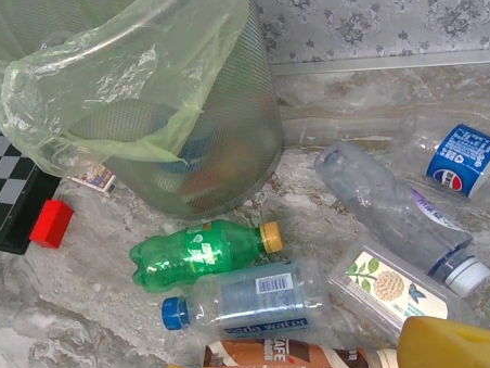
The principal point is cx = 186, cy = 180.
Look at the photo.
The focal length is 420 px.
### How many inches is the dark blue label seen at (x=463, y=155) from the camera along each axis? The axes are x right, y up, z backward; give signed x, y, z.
(9.9, 0.9, -15.0)

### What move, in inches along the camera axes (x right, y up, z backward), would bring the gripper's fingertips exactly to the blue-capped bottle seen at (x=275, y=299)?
(3.1, -2.7, -11.0)

